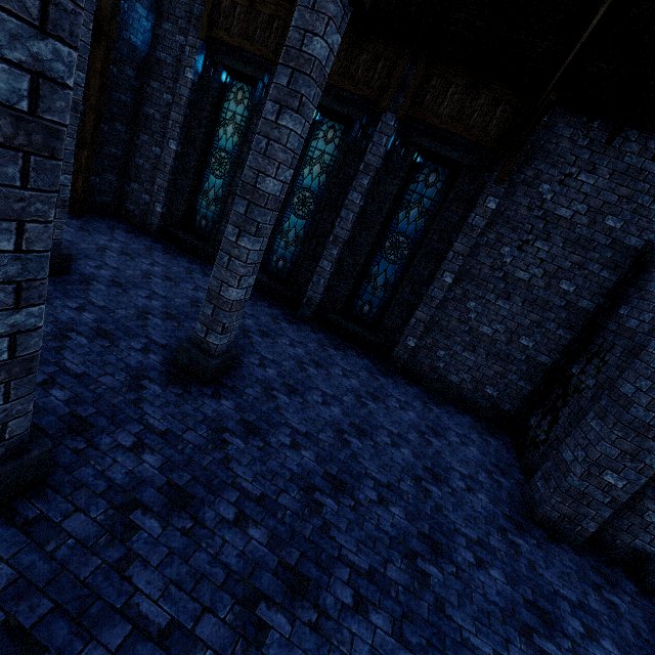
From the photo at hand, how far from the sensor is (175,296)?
779 cm

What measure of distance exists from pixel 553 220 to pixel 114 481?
9.32m

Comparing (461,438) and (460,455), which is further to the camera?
(461,438)

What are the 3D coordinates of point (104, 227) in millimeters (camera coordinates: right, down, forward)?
(-6691, -2999, 9844)

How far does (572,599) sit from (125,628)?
562 cm

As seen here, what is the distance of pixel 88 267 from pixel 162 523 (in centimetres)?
633

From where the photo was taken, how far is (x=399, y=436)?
6449 millimetres

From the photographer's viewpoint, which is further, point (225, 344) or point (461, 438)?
point (461, 438)

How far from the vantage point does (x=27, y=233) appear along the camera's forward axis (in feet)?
6.81

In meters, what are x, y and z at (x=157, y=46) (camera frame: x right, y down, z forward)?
(-4.91, -8.10, 9.45)

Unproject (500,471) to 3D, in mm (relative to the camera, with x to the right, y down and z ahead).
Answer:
(3642, 3019, 6875)

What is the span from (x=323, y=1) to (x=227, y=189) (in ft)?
22.5

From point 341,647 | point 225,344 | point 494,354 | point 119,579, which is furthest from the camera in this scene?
point 494,354

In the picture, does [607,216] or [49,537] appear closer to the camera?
[49,537]

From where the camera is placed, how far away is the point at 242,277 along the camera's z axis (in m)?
4.84

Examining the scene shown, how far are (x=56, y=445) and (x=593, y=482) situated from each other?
24.8 feet

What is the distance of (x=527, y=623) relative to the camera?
397 centimetres

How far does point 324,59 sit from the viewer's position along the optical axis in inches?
158

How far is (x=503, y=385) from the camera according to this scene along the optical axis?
337 inches

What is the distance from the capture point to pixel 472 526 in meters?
5.06

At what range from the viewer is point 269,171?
4.32 metres

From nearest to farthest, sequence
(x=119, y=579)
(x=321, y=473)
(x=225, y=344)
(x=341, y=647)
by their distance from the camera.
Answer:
(x=119, y=579), (x=341, y=647), (x=321, y=473), (x=225, y=344)

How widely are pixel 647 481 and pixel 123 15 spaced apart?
50.5 ft
